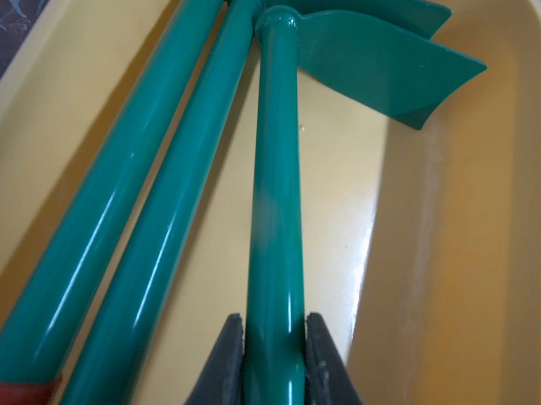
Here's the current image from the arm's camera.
- pre-approach end effector alignment for the green small hoe located at (276, 191): Right by 0 centimeters and up by 4 centimeters.
- the green small hoe located at (276, 191) ahead of fingertips along the tool axis: 3 centimeters.
